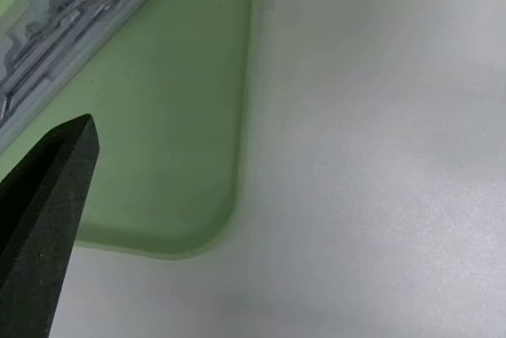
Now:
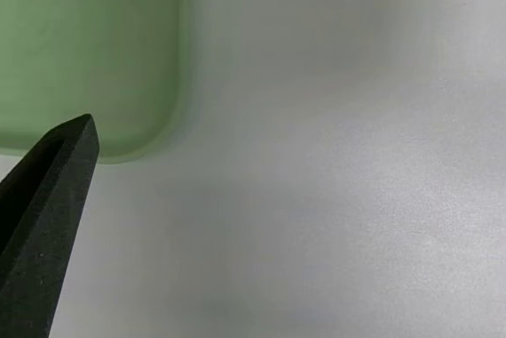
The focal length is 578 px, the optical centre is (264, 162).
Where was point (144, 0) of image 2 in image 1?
[207, 112]
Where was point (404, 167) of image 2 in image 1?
[439, 274]
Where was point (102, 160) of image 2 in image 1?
[159, 253]
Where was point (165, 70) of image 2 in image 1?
[223, 176]
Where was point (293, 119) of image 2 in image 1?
[338, 225]
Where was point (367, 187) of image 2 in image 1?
[404, 290]
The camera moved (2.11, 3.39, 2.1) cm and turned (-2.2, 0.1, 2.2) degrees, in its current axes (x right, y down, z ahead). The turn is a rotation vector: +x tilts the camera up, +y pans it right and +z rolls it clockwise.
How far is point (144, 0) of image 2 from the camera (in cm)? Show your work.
In image 1: (207, 112)
Lens distortion: small
Corrected for the turn = (207, 112) rotated by (2.2, -0.1, -2.2) degrees = (203, 92)
Shift in y = 92 - 0 = 92 px
Pixels from centre = 92 - 162 = -70 px
Depth = (focal length · move down - pixels from centre · move ahead) / shift = (578 · 3.39 - (-70) · 2.1) / 92 = (1959.42 - (-147)) / 92 = 2106.42 / 92 = 22.9 cm
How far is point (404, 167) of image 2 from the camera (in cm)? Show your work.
In image 1: (439, 274)
Lens distortion: small
Corrected for the turn = (439, 274) rotated by (2.2, -0.1, -2.2) degrees = (440, 244)
Shift in y = 244 - 167 = 77 px
Pixels from centre = 244 - 162 = 82 px
Depth = (focal length · move down - pixels from centre · move ahead) / shift = (578 · 3.39 - 82 · 2.1) / 77 = (1959.42 - 172.2) / 77 = 1787.22 / 77 = 23.2 cm
